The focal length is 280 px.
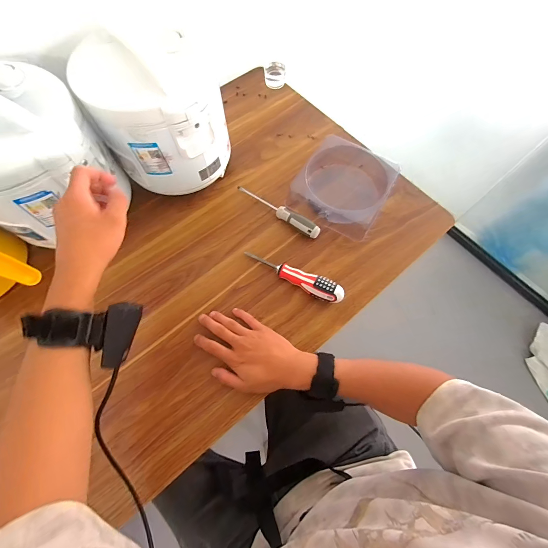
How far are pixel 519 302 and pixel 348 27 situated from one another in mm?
1434

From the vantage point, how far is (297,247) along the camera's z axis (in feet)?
1.684

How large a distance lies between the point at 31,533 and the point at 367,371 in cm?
36.3

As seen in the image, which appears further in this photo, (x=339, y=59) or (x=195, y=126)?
(x=339, y=59)

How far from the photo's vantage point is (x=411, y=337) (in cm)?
163.5

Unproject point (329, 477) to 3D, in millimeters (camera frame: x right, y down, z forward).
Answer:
(101, 368, 501)

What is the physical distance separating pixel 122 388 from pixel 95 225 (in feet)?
0.860

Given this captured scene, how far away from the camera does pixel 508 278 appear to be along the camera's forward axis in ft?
4.132

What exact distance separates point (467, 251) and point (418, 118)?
684 mm

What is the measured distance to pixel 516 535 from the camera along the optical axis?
8.16 inches

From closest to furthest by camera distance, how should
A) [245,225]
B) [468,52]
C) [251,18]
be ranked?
1. [245,225]
2. [468,52]
3. [251,18]

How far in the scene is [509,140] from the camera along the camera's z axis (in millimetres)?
1076

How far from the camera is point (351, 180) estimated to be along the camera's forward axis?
1.933 feet

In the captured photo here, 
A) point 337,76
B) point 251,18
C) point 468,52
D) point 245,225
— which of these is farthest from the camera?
point 337,76

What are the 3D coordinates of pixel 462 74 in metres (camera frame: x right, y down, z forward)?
(0.749, -0.792, 1.095)

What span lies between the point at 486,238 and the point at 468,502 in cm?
128.2

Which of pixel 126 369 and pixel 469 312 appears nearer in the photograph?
pixel 126 369

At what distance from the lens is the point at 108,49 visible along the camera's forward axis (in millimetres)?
386

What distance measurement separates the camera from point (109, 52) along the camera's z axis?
0.386 m

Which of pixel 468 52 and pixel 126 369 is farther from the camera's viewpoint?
pixel 468 52

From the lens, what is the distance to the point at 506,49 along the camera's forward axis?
0.947m

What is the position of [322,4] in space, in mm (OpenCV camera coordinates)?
(211, -1169, 1200)
